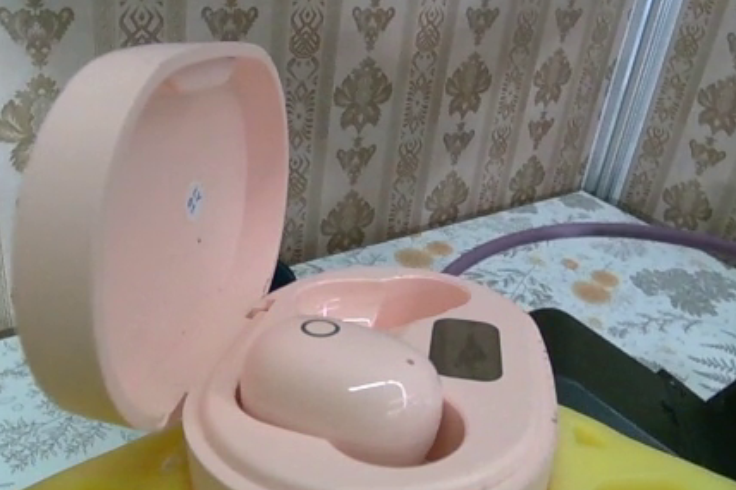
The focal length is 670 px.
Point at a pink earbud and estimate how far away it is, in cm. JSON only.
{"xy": [348, 384], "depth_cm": 6.3}
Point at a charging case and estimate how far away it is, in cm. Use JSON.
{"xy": [152, 202], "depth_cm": 7.6}
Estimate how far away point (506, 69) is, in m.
0.75
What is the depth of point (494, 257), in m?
0.72
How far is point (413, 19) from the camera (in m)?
0.64
